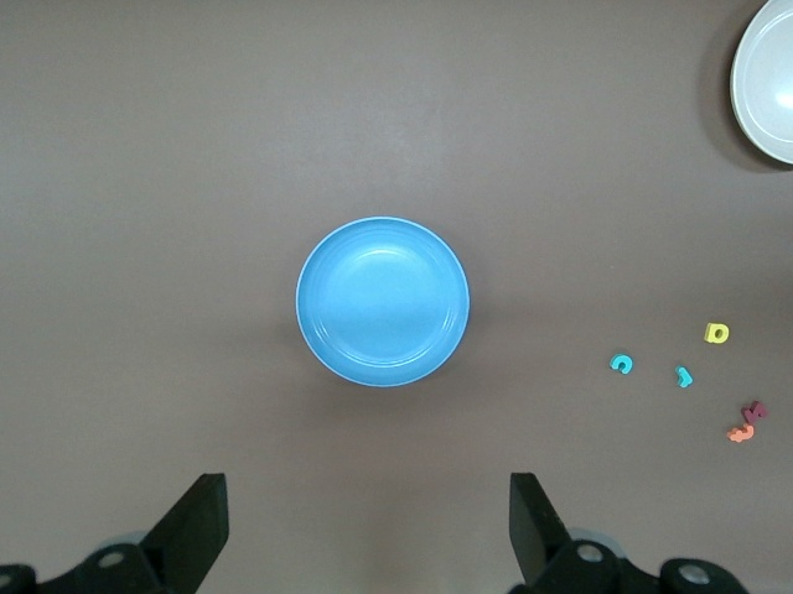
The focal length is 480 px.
The range from the camera to the blue plate is 565 mm.
The width of the blue plate is 197 mm.
